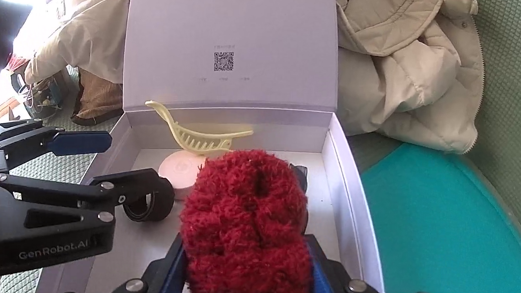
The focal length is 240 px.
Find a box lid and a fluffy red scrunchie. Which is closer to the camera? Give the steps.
Box lid: pixel (232, 15), depth ≈ 20.2 cm
Fluffy red scrunchie: pixel (243, 217), depth ≈ 10.6 cm
Comparison: 10.6 < 20.2
Closer: fluffy red scrunchie
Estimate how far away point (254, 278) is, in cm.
9.0
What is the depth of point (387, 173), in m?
0.243
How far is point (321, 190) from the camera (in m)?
0.229
